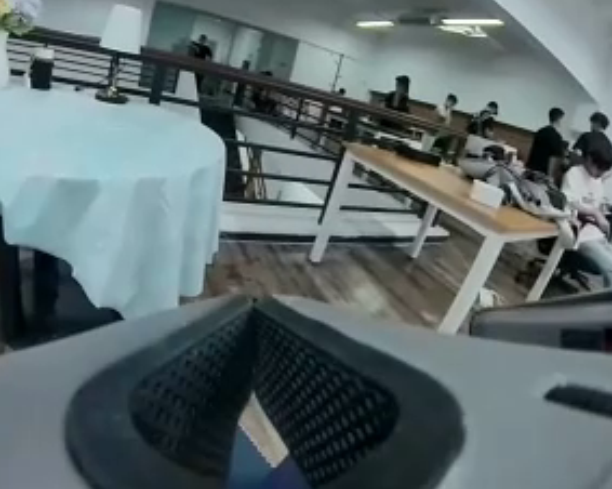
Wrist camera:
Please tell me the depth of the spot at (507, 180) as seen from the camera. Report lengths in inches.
Estimated at 57.2 inches.
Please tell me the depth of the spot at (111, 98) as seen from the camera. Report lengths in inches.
Estimated at 39.9 inches.
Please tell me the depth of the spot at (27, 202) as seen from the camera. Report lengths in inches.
Estimated at 17.2 inches.
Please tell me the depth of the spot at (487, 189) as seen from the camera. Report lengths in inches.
Estimated at 49.6 inches.
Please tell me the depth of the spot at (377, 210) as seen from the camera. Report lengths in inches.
Estimated at 103.1 inches.
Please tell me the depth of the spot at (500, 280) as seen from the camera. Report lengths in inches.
Estimated at 103.5 inches.
